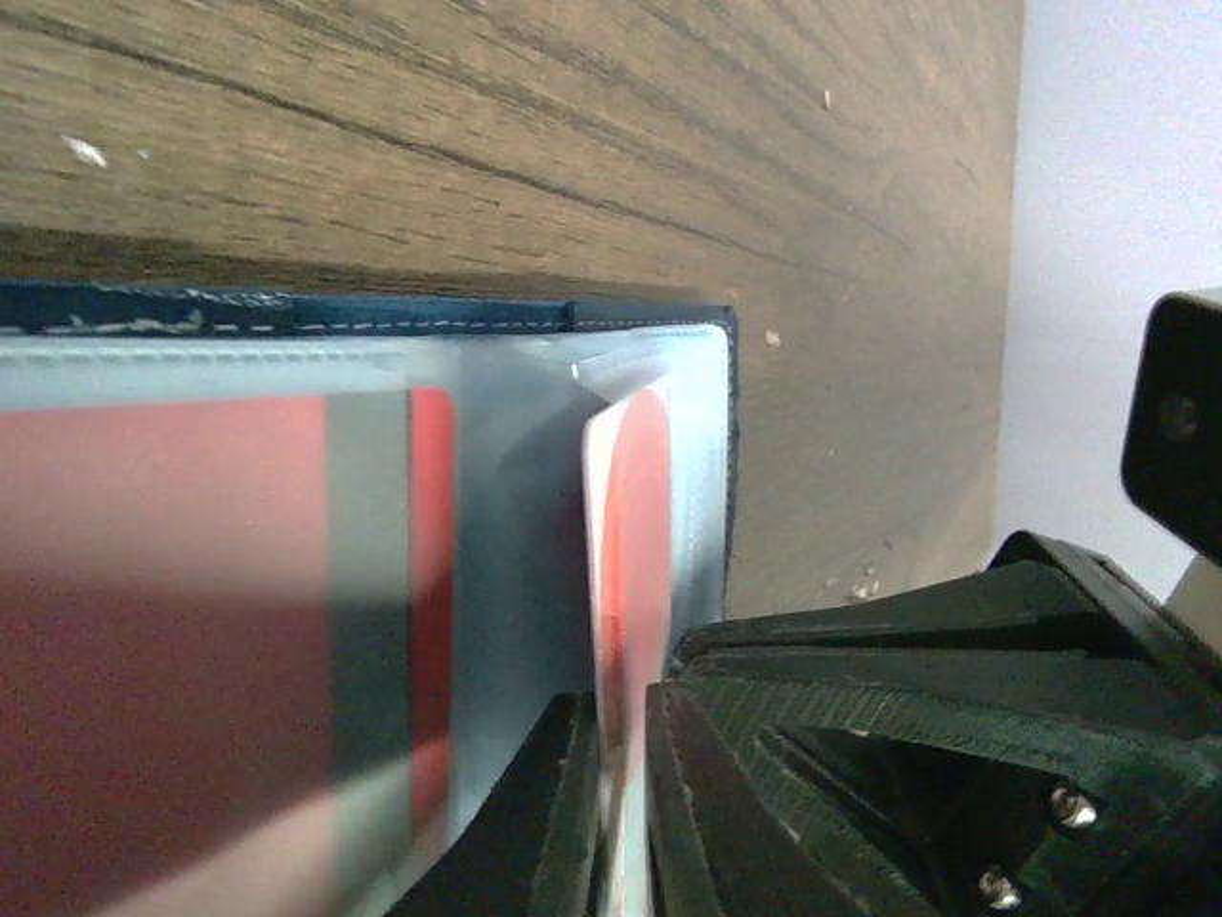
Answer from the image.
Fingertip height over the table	25mm
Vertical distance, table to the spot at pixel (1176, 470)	85mm
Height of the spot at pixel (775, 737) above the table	28mm
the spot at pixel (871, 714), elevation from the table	45mm
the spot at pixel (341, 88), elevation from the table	0mm
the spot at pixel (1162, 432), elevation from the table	82mm
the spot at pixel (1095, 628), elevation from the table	75mm
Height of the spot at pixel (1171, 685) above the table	86mm
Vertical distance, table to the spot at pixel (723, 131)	0mm
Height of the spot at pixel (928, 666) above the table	51mm
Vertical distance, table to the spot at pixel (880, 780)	41mm
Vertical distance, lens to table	74mm
